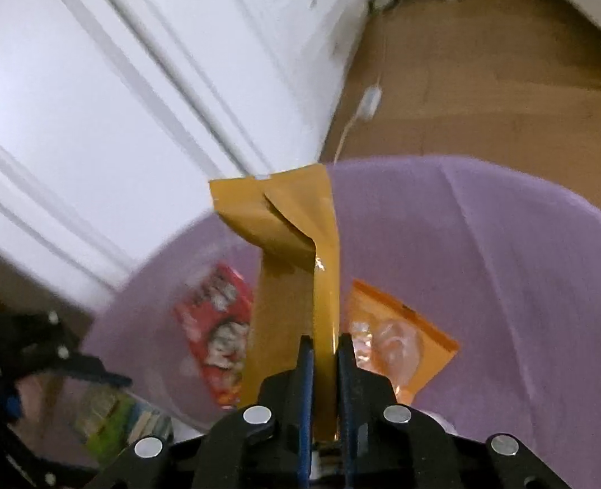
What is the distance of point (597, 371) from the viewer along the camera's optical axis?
0.11 m

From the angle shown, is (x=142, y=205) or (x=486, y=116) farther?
(x=486, y=116)

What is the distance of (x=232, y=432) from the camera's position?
73 mm

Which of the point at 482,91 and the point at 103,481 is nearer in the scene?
the point at 103,481

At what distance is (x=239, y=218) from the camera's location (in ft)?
0.48

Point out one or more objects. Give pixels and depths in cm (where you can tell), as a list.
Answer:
- orange snack pouch (393,340)
- yellow-brown foil bag (295,251): 14.0 cm
- table (569,296): 14.2 cm

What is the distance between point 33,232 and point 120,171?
200mm

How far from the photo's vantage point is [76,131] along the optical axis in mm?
465

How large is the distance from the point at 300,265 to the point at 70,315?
20.99 inches

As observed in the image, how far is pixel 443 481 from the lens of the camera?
2.05 inches

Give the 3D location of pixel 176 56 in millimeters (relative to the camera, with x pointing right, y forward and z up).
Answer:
(-259, 605, 389)

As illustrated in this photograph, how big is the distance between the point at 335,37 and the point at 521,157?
0.99 meters

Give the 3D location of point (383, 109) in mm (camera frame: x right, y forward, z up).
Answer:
(341, 1353, 575)

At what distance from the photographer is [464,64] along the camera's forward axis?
1.33m

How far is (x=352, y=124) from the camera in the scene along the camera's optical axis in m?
1.38

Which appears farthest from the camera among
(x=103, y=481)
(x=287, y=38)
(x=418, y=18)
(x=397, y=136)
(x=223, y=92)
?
(x=418, y=18)

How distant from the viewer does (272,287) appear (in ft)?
0.47

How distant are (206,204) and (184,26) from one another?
0.41m
